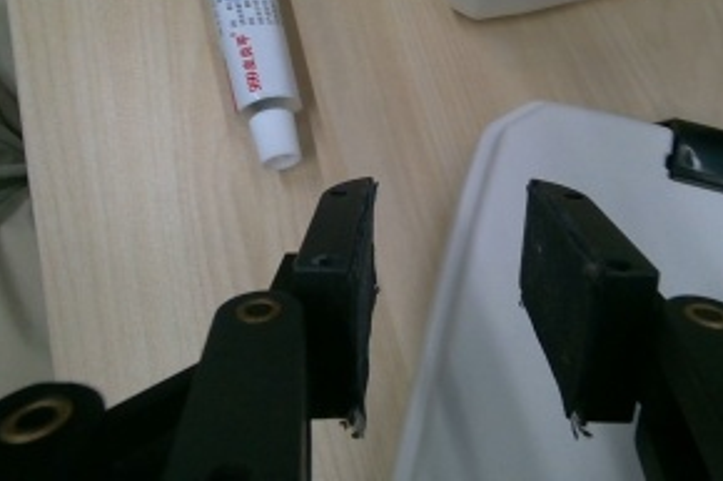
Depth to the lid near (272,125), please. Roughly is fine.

around 17 centimeters

